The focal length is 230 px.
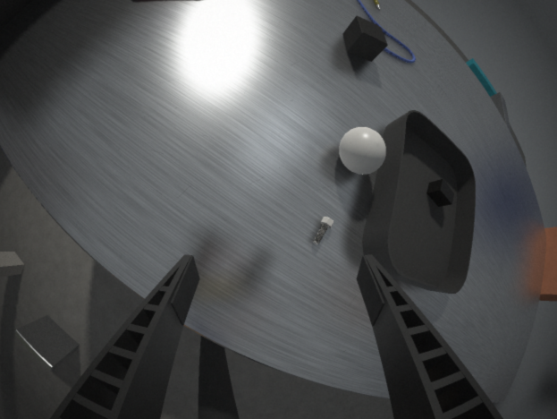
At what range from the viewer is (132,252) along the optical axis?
14.8 centimetres

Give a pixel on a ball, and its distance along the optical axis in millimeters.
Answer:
[362, 150], 173 millimeters

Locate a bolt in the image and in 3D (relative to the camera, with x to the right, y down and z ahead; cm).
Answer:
(323,229), at (3.7, 1.7, 18.7)

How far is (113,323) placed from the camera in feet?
2.756

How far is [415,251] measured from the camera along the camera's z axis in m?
0.222

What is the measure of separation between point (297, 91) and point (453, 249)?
10.75 inches

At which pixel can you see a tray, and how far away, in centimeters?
(417, 219), 22.8 centimeters

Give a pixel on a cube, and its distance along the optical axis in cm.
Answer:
(364, 38), 21.0 cm

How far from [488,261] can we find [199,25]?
562mm

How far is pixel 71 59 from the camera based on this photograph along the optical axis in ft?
0.458

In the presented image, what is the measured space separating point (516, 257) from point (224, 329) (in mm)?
668

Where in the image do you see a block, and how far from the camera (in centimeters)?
(440, 192), 22.1 centimeters

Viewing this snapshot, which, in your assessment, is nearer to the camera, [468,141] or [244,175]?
[244,175]

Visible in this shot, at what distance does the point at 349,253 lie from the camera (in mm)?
199

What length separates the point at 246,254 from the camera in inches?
6.83

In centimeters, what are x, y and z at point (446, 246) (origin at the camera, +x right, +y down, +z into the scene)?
(21.8, 4.8, 24.1)

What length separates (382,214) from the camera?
0.620 ft

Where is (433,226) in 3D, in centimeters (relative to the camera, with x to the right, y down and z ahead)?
(18.7, 2.0, 23.6)

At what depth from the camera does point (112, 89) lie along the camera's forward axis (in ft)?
0.506

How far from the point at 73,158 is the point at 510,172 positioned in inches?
32.78

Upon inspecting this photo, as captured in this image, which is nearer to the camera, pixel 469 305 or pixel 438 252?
pixel 438 252

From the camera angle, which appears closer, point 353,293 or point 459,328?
point 353,293
